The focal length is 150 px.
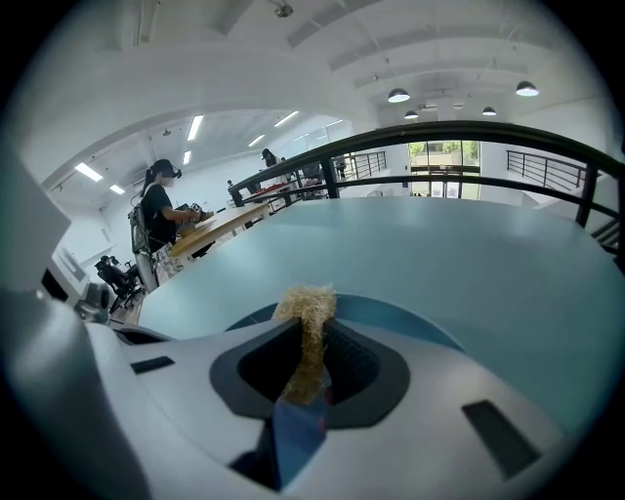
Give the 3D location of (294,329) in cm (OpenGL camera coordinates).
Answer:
(-1.2, -5.8, -8.8)

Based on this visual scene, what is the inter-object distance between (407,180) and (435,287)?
2.120 ft

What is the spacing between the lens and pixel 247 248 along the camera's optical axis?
1.331 feet

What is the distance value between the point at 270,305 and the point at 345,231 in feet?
0.800

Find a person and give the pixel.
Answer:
(161, 214)

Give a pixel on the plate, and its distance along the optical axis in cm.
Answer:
[400,314], 11.2 cm

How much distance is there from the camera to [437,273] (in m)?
0.160

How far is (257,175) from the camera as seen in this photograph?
4.111ft

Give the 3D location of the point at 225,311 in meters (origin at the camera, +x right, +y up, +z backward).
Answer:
(-0.144, -0.113, -0.205)

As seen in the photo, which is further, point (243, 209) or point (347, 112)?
point (347, 112)

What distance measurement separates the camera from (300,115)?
157.61 inches

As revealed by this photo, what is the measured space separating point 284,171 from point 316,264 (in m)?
1.021

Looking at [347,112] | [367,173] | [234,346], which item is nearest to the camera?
[234,346]

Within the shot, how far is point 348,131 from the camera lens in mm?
4086

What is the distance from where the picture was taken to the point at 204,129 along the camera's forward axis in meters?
3.036

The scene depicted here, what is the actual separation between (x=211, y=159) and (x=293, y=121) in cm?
334.3

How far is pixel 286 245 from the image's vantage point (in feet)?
1.167

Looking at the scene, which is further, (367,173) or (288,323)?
(367,173)

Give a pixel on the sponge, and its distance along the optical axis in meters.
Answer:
(308,318), 0.099 meters

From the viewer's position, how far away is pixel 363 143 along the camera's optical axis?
59.6 cm
